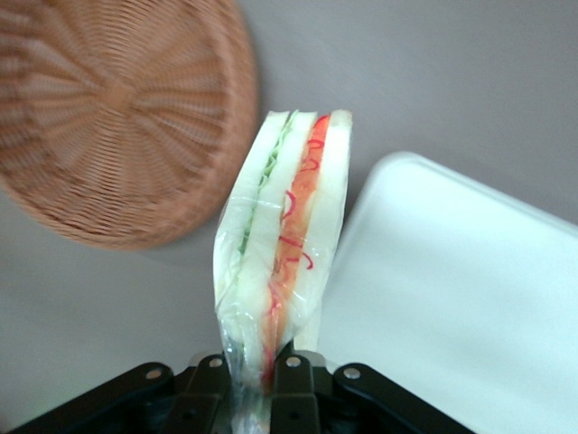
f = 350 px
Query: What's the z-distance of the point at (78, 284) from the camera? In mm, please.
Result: 427 mm
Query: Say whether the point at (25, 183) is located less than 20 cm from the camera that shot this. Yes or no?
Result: no
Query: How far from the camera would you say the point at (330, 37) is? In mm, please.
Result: 323 mm
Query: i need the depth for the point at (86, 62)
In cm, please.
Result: 34.6 cm
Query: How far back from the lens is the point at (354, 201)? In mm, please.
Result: 358 mm
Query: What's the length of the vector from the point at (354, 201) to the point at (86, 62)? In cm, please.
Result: 30.2 cm
